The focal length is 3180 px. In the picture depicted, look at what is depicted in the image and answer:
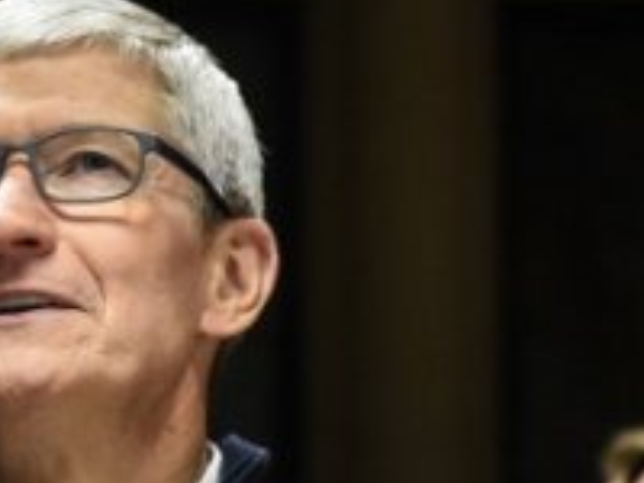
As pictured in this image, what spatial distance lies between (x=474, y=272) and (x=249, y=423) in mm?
735

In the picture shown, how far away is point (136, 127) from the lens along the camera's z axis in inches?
93.4

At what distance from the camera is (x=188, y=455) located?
2420 millimetres

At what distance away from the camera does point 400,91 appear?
8.45 meters

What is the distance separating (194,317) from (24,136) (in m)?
0.19

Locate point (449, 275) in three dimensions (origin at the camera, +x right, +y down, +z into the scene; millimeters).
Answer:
(333, 89, 8405)

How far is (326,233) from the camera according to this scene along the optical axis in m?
8.61

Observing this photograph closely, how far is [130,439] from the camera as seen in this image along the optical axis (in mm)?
2363

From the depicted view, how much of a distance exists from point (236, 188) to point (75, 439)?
250 mm

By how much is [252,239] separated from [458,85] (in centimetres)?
609

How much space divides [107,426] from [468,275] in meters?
6.13

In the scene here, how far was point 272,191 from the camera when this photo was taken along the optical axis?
8647mm

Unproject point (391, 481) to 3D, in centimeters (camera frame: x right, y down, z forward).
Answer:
(18, 63, 832)

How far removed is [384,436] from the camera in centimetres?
837

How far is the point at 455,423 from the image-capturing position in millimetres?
8390

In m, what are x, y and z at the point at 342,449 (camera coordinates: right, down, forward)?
(0.06, 0.55, 8.51)

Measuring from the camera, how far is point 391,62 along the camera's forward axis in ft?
27.8

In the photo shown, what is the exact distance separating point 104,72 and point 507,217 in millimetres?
6473
